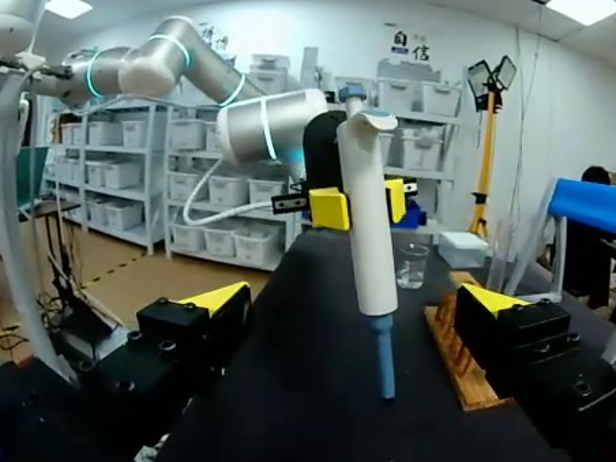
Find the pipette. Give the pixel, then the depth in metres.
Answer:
(365, 207), 0.160 metres

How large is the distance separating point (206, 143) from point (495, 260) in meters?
2.308

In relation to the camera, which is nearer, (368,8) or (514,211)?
(368,8)

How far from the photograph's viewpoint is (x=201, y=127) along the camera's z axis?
2087 millimetres

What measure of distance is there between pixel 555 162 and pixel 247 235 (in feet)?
10.134

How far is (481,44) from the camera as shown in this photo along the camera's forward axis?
77.44 inches

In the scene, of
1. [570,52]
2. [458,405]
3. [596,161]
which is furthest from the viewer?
[596,161]

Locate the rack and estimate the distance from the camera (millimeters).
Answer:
[455, 367], 310 millimeters

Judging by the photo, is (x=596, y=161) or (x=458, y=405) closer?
(x=458, y=405)

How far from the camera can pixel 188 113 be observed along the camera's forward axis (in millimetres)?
2457

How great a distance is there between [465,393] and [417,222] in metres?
1.844

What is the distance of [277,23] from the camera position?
227.6 centimetres

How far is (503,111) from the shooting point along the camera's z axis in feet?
6.869

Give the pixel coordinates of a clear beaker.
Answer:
[412, 262]

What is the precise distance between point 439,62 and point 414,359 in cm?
267.3

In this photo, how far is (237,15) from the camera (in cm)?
230.8

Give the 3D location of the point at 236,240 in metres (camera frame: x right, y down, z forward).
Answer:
(-0.568, 0.085, 2.241)

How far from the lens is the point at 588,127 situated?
1894mm

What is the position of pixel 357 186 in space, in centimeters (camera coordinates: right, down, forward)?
(2.8, -2.5, 16.0)

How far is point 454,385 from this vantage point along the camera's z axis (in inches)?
11.37
